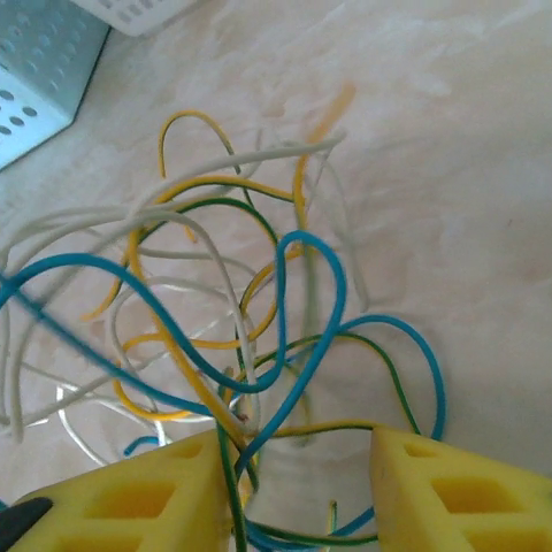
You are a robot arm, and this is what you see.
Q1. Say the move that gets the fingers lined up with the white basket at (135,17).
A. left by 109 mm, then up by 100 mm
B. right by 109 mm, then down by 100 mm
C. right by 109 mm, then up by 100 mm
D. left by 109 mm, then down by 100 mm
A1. A

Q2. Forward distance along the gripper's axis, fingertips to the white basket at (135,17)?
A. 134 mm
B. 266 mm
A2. B

